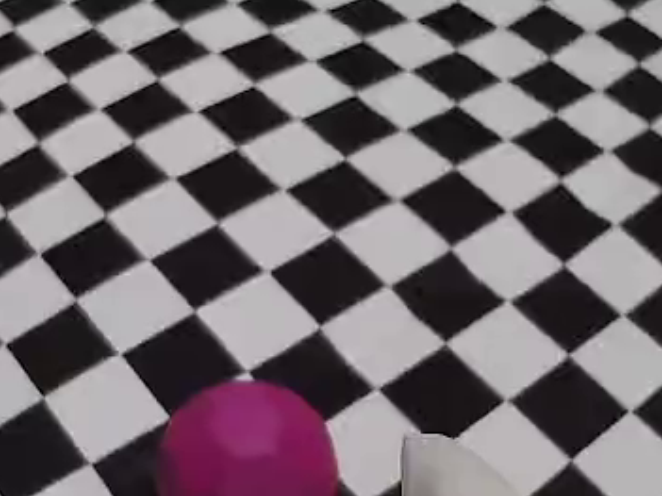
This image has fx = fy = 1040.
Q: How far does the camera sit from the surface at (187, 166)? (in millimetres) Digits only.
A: 268
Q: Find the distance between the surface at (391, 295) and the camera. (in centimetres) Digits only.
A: 24.0
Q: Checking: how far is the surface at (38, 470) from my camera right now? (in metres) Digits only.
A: 0.204
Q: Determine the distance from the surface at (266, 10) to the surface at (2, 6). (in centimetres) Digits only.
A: 9.1
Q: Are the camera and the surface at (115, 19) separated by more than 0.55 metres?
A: No.
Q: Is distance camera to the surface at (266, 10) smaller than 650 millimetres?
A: Yes.
